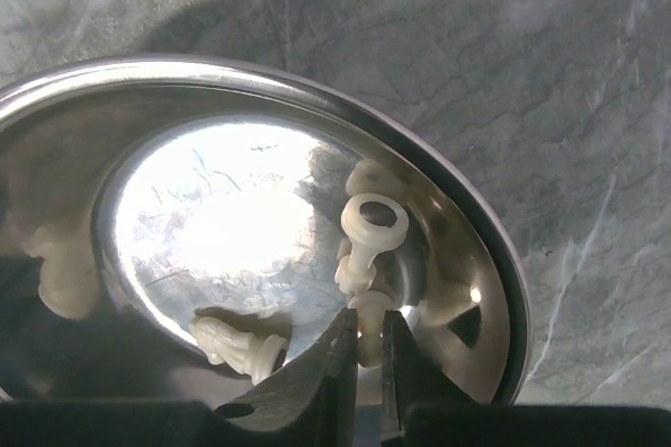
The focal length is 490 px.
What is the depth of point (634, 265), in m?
0.150
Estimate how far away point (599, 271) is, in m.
0.151
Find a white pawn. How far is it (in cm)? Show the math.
Pixel: (232, 347)
Endpoints: (196, 340), (275, 362)
Span in pixels = √((275 - 196)² + (362 - 340)²) = 82 px
Actual span ≈ 2.7 cm
Depth = focal length · actual span / span in pixels = 490 · 2.7 / 82 = 16.1 cm
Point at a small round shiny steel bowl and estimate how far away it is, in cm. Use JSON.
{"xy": [133, 189], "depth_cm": 13.1}
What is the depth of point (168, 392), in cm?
16.0
